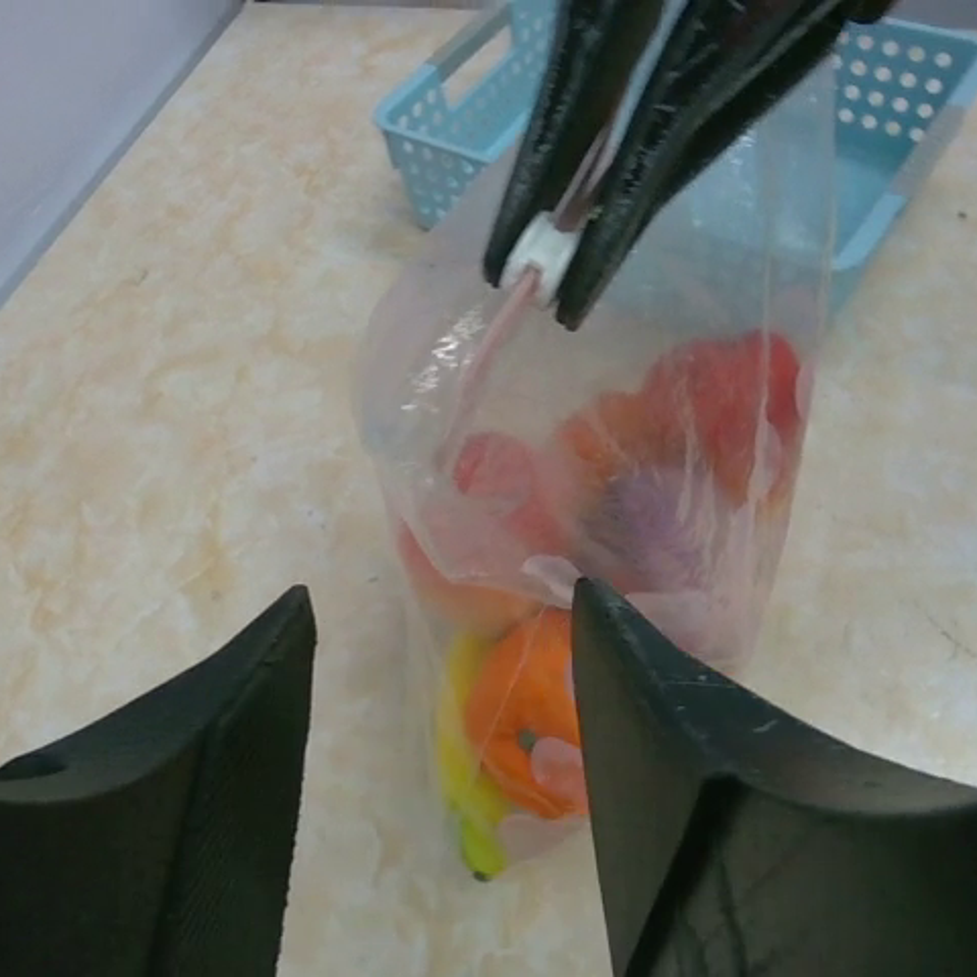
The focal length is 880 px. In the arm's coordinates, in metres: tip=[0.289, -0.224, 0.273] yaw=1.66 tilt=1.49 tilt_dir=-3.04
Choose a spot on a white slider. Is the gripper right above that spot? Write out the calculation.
White slider: pixel (544, 249)
Going straight down, the gripper lands at: (575, 899)
Offset right in the image: about 0.024 m (measured in the arm's xy plane; from this camera angle, the point appears left of the landing spot)
Offset up in the image: about 0.050 m
Image right, in the arm's axes = (cos(yaw), sin(yaw)) = (cos(1.66), sin(1.66)) = (-0.089, 0.996)
Image up, in the arm's axes = (-sin(yaw), cos(yaw)) = (-0.996, -0.089)
Move = offset right * image right + offset up * image up = 0.024 * (-0.089, 0.996) + 0.050 * (-0.996, -0.089) = (-0.052, 0.019) m
New position = tip + move = (0.289, -0.224) + (-0.052, 0.019) = (0.237, -0.205) m
Length of the move = sqrt((-0.052)^2 + 0.019^2) = 0.055 m
Lined up (within 0.02 m)? 0.055 >= 0.02, so no
